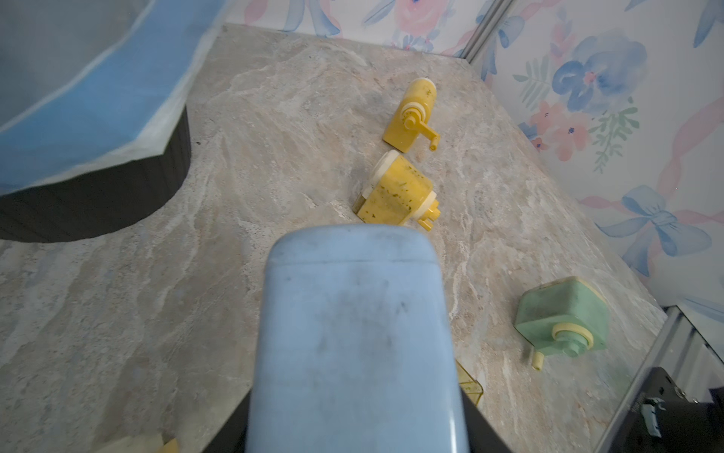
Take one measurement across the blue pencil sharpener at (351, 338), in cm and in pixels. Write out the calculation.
True size: about 5.1 cm
Edges: (258, 338), (451, 338)
Apparent size = 451 - 258 = 193 px
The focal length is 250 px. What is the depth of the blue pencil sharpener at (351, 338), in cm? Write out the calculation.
Distance from the camera = focal length * true size / apparent size = 250 * 5.1 / 193 = 6.6 cm
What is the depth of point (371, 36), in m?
0.570
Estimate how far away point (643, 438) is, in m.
0.320
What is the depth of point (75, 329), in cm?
18.8
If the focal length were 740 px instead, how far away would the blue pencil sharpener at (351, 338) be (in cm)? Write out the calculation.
Distance from the camera = focal length * true size / apparent size = 740 * 5.1 / 193 = 19.6 cm
